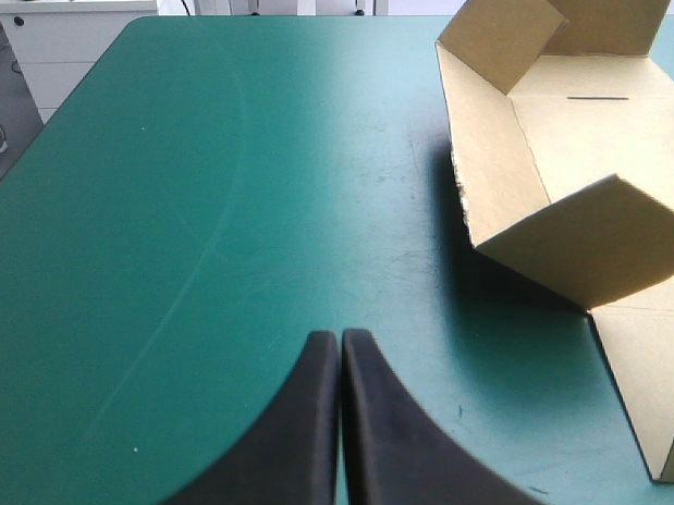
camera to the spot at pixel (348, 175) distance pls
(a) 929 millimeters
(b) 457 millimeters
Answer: (b) 457 millimeters
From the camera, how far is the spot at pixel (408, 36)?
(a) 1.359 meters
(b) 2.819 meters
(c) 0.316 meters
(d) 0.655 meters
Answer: (d) 0.655 meters
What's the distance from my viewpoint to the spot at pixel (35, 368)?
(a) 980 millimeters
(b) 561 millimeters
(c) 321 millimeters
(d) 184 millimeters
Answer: (c) 321 millimeters
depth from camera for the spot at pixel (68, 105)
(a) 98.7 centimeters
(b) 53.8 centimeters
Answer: (b) 53.8 centimeters
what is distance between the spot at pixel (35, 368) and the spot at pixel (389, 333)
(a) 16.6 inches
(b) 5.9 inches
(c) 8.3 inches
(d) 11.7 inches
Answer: (c) 8.3 inches
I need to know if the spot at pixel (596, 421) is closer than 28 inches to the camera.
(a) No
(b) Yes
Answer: (b) Yes
